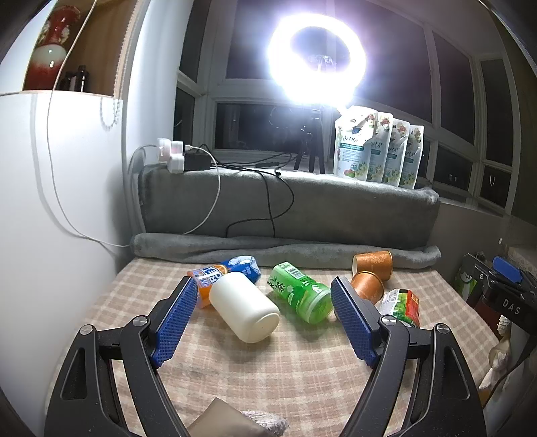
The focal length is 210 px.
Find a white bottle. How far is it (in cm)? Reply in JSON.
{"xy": [243, 308], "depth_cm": 25.3}
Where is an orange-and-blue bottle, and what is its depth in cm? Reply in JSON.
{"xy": [223, 272], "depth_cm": 32.8}
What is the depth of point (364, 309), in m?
0.08
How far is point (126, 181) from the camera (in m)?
0.43
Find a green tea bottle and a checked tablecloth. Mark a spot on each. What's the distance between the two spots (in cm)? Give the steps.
Green tea bottle: pixel (300, 292), depth ≈ 30.5 cm
Checked tablecloth: pixel (302, 376), depth ≈ 21.2 cm
Gap across the image ≈ 9.2 cm
Depth gap = 30.5 - 21.2 = 9.3 cm
Straight-line distance = sqrt(gap across the image^2 + depth gap^2) = sqrt(9.2^2 + 9.3^2) = 13.1 cm
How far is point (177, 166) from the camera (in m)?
0.41
